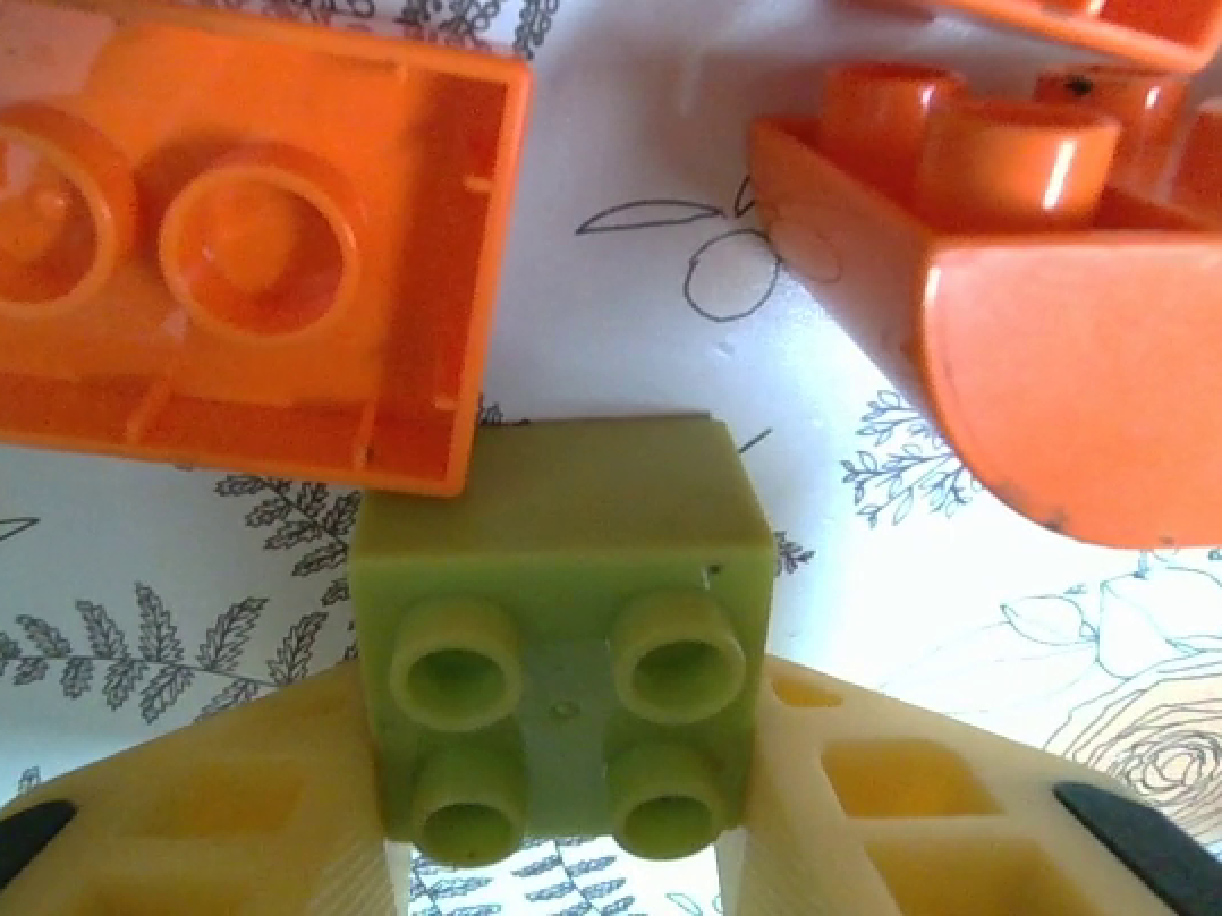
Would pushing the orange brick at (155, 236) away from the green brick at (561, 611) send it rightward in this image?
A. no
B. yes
A.
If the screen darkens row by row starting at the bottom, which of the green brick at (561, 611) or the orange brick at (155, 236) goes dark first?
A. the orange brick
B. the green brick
B.
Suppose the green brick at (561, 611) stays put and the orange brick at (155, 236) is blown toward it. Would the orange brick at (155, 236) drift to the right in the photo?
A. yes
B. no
A.
